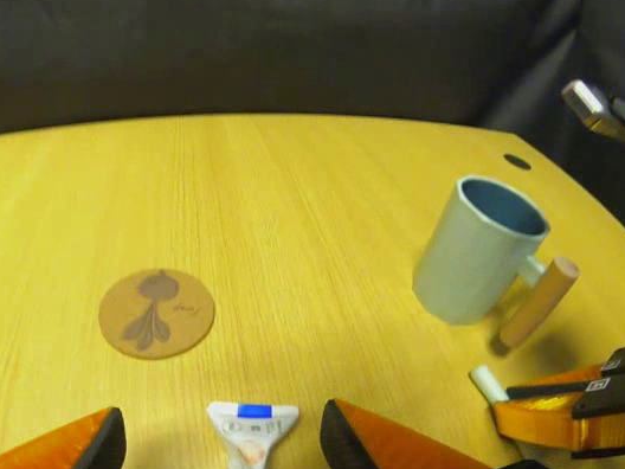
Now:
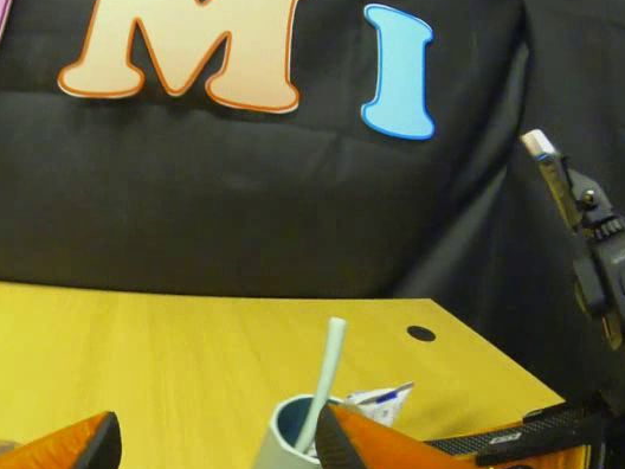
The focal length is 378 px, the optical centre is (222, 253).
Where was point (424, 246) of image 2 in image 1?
[509, 84]
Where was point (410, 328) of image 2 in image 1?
[506, 156]
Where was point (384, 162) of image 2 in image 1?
[470, 4]
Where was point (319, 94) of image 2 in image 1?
out of view
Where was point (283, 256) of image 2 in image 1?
[382, 85]
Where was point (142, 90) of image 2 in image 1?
out of view
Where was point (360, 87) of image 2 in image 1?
out of view
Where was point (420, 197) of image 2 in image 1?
[501, 44]
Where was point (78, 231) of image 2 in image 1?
[177, 63]
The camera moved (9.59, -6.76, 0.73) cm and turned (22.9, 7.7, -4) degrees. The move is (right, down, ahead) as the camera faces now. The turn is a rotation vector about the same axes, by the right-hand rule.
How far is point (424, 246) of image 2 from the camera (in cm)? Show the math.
Same point in image 1: (509, 84)
Lens distortion: too large to triangulate
Estimated depth ≈ 72.2 cm
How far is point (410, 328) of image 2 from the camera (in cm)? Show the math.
Same point in image 1: (506, 156)
Lens distortion: too large to triangulate
Estimated depth ≈ 56.0 cm
